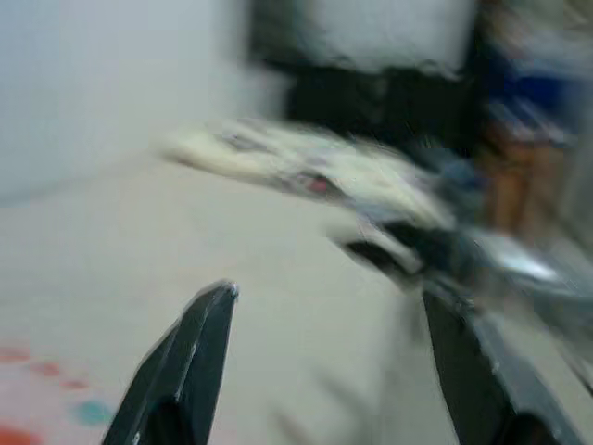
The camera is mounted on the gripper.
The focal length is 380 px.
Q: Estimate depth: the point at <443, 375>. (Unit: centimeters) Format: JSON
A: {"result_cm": 9}
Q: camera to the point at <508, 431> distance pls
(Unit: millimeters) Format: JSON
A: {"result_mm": 67}
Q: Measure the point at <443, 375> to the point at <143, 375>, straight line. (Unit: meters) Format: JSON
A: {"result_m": 0.07}
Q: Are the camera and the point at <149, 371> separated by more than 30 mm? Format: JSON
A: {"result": true}
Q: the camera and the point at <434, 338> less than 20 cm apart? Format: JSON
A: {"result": true}
